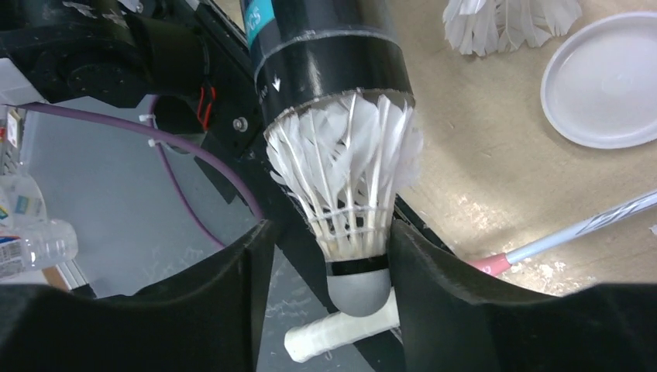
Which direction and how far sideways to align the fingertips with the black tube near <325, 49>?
Left by 0.2 centimetres

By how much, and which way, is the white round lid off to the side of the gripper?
Right by 14.3 centimetres

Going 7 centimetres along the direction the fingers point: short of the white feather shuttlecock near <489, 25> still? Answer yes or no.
Yes

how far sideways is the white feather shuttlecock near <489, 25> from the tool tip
Right by 9.3 centimetres

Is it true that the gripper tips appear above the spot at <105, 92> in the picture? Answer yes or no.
No

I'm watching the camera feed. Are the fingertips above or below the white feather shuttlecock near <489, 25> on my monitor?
Below

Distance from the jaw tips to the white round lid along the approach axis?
Approx. 7.4 centimetres

